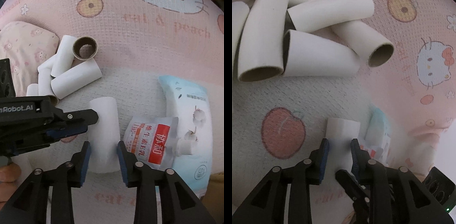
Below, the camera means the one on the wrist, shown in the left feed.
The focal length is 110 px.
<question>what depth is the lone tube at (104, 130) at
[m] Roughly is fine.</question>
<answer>0.12 meters.</answer>
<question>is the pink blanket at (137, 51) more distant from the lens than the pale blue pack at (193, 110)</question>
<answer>yes</answer>
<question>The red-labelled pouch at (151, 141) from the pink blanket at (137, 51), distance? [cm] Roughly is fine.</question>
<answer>Around 19 centimeters.</answer>
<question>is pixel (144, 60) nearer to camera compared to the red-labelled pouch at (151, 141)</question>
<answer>no</answer>
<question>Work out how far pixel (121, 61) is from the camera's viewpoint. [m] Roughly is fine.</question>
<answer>Depth: 0.22 meters.</answer>
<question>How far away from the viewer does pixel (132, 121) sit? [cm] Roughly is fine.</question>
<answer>Around 16 centimeters.</answer>
